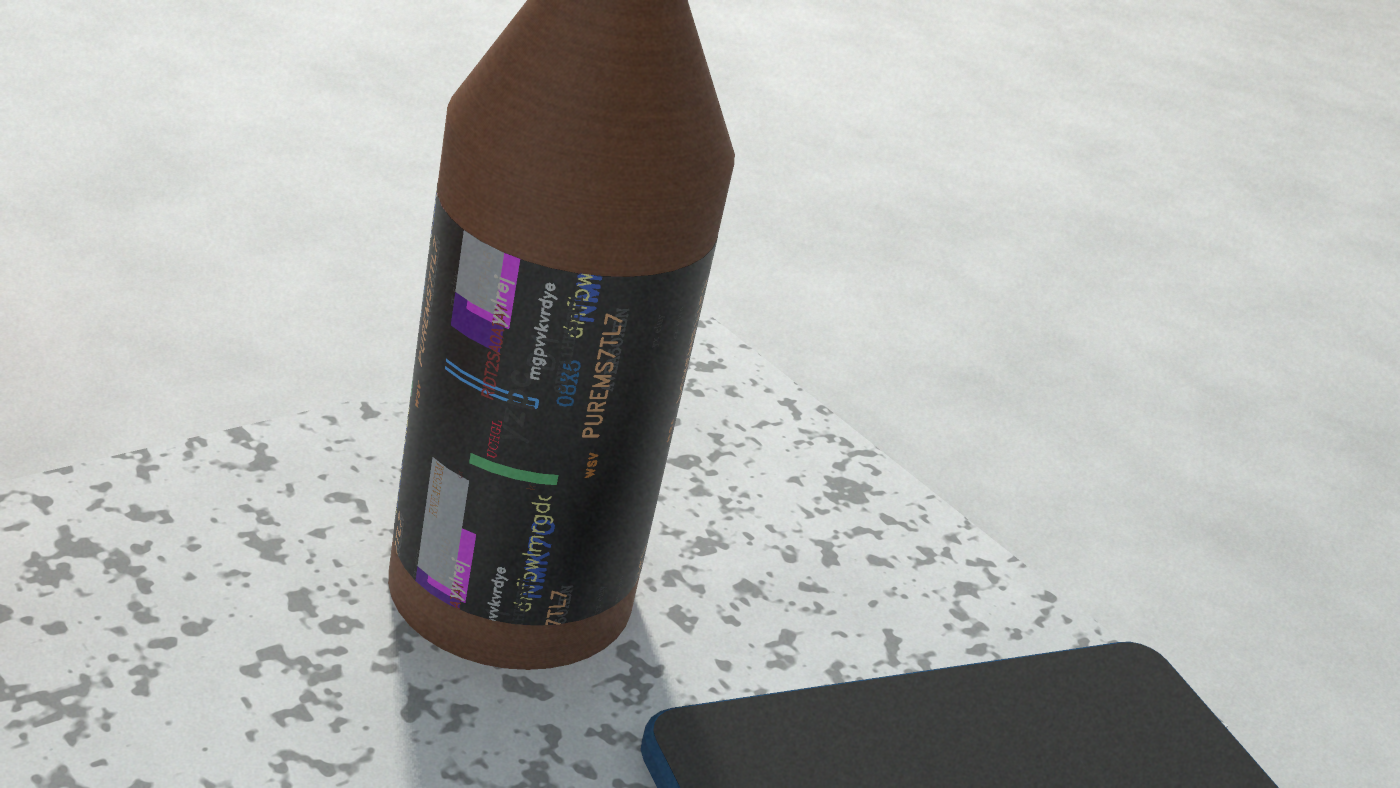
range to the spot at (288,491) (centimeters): 46.1
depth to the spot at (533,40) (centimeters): 35.1
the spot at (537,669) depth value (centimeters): 42.0
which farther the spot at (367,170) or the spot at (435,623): spot at (367,170)
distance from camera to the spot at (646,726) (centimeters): 40.1
